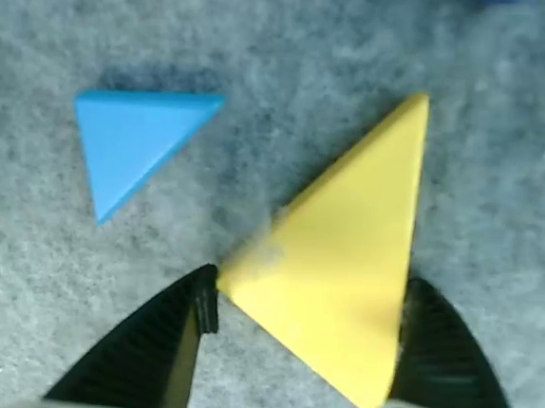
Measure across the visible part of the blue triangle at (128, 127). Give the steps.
Actual span ≈ 2.2 cm
Endpoints: (93, 91), (163, 162)
Span in pixels = sqrt((163 - 93)^2 + (162 - 91)^2) = 100 px
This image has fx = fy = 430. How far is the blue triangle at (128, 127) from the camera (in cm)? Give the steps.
Distance from the camera = focal length * actual span / span in pixels = 430 * 2.2 / 100 = 9.5 cm
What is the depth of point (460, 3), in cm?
8.7
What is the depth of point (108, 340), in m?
0.091
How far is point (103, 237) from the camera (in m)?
0.122
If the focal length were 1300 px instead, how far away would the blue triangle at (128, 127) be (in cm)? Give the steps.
Distance from the camera = focal length * actual span / span in pixels = 1300 * 2.2 / 100 = 28.6 cm
